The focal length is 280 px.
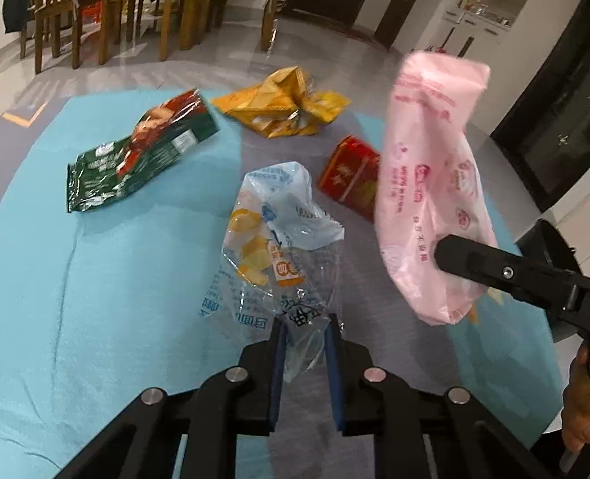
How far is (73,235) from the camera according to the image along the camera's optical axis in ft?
0.518

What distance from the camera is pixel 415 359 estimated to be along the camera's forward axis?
179 millimetres

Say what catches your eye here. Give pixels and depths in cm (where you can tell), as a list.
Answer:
- pink bag (431,189): 11.9 cm
- crumpled yellow bag (281,109): 22.9 cm
- rug (68,289)
- red box (348,176): 23.2 cm
- green snack bag (135,154): 17.9 cm
- clear plastic wrapper (277,234)

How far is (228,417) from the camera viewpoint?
0.060 metres

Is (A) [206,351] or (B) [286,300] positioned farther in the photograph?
(A) [206,351]

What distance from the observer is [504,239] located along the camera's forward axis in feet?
1.027

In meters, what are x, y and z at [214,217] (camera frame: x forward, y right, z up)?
(0.202, -0.061, 0.017)

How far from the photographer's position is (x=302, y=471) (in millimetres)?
115

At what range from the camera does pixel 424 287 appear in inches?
5.11

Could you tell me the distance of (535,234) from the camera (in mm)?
325

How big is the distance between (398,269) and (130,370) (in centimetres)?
15.9

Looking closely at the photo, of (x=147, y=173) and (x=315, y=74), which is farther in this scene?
(x=315, y=74)

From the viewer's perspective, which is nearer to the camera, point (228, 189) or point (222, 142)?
point (228, 189)

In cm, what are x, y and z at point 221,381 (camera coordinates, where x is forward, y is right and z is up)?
(7.3, -2.3, -4.2)

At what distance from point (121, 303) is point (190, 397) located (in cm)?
10.8

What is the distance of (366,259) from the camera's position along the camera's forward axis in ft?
0.729

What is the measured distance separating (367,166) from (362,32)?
14.137 ft
